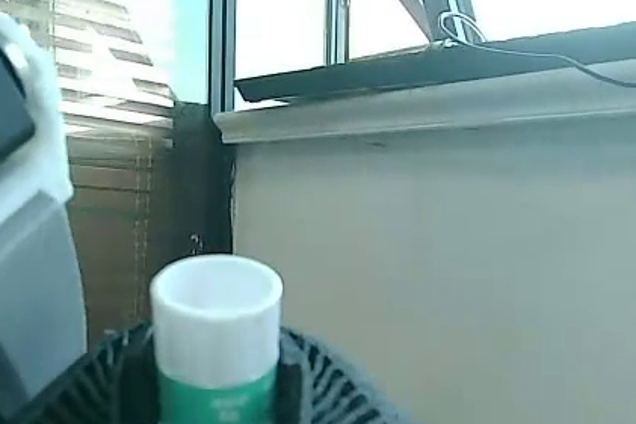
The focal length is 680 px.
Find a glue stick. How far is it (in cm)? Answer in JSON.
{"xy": [201, 343], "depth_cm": 10.5}
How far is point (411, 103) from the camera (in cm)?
46.2
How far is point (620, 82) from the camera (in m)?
0.356
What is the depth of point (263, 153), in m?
0.629
